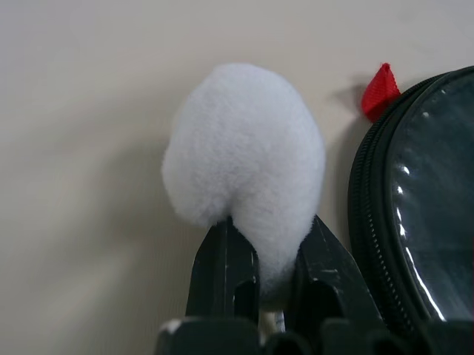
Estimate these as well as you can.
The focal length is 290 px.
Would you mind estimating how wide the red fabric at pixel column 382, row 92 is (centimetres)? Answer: Probably around 2.2 centimetres.
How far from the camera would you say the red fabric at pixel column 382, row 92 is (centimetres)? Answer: I'd estimate 14.4 centimetres.
